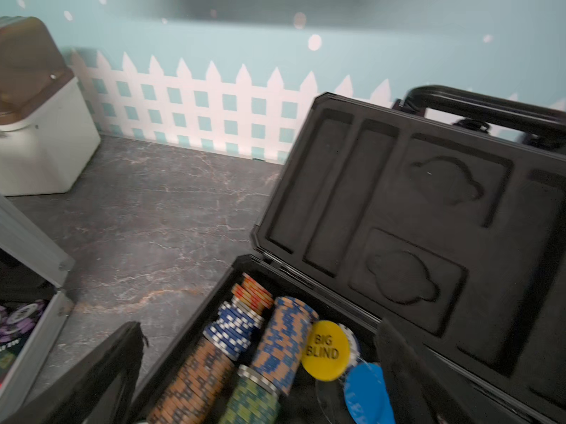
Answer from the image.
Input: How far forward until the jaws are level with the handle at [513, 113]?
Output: Roughly 156 mm
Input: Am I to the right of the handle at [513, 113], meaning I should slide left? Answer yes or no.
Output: No
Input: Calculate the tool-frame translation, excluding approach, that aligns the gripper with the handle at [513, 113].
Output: Right 222 mm; up 62 mm
